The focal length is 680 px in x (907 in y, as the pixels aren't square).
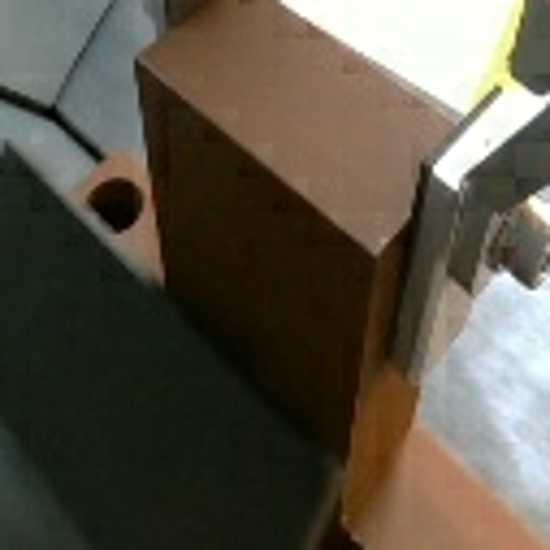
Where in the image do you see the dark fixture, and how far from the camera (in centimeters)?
(132, 448), 15.3 centimeters

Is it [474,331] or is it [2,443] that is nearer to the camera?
[2,443]

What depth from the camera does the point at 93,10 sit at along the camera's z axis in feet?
1.90

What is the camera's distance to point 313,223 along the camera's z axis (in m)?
0.12

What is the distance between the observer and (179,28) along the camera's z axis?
0.14m

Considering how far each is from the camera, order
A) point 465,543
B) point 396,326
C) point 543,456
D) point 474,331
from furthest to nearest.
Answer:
1. point 474,331
2. point 543,456
3. point 465,543
4. point 396,326

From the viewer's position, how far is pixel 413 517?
0.536ft

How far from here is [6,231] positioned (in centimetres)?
18.3

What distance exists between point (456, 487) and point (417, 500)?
13mm

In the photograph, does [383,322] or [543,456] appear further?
[543,456]

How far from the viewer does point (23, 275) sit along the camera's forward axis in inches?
7.01

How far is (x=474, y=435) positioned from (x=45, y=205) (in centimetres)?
25.6

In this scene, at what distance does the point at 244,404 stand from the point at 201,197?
0.108ft

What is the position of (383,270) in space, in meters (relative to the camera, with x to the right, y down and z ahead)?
(0.018, 0.000, 0.115)

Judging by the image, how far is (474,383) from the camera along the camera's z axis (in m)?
0.37

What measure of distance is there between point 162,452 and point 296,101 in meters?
0.06

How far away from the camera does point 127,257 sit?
16.3cm

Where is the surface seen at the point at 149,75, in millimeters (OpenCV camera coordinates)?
(-25, -29, 135)
